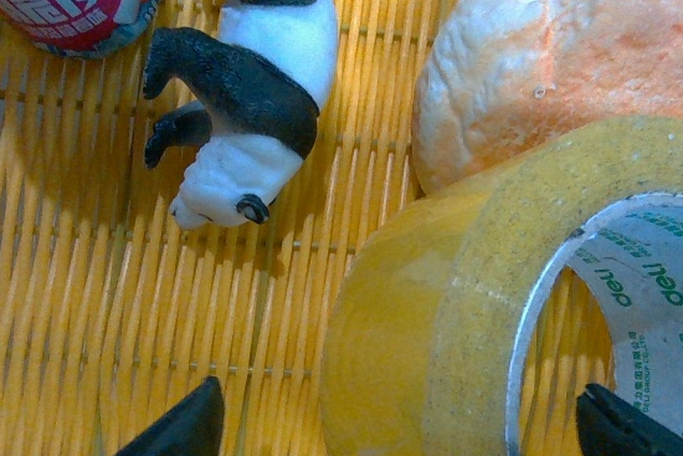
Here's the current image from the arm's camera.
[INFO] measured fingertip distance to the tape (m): 0.057
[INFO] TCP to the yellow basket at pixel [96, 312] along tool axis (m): 0.049
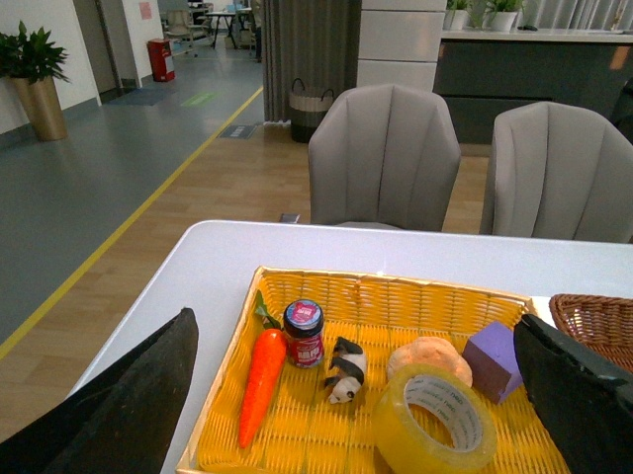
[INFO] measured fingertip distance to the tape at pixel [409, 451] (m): 0.303
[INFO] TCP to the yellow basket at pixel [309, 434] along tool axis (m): 0.181
